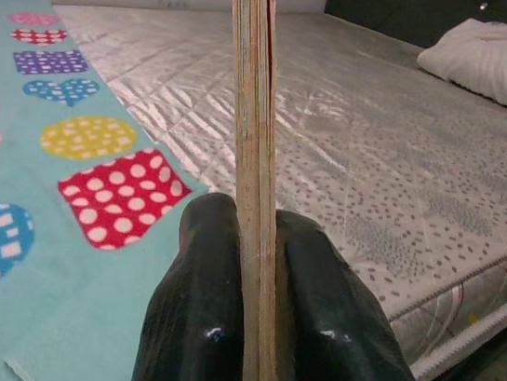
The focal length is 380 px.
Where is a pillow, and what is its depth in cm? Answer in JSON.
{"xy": [474, 56], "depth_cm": 103.1}
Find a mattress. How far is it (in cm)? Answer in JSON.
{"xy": [393, 156], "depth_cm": 63.1}
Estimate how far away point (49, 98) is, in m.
0.642
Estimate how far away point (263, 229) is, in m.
0.079
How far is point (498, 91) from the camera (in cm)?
99.0
